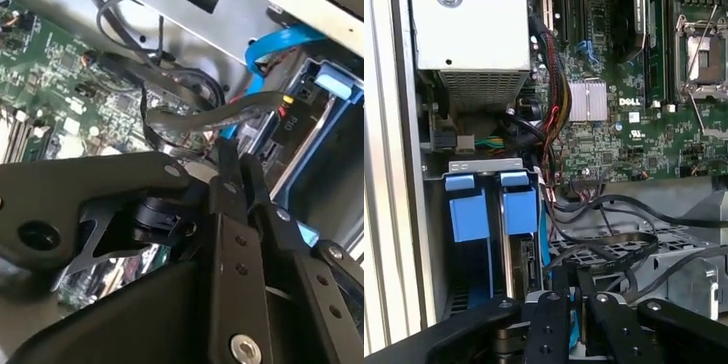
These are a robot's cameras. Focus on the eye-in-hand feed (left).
distance from the spot at pixel x=107, y=331 to the spot at pixel x=218, y=308 in inches?
Answer: roughly 0.8 inches
Which of the two, the spot at pixel x=270, y=9 or the spot at pixel x=218, y=308, is further from the camera?
Answer: the spot at pixel x=270, y=9
Let me know the depth of the spot at pixel x=2, y=225. Measure in inches.
Answer: roughly 2.9 inches
please estimate depth for the spot at pixel x=223, y=351
Measure in inches.
Answer: roughly 2.5 inches
The spot at pixel x=2, y=225 and the spot at pixel x=270, y=9: distance in inches?
Answer: roughly 6.1 inches
Give me the depth of the spot at pixel x=26, y=215. Measure in inches.
Answer: roughly 3.1 inches
Camera-to-spot at pixel x=94, y=69 range in inches?
Answer: roughly 13.3 inches
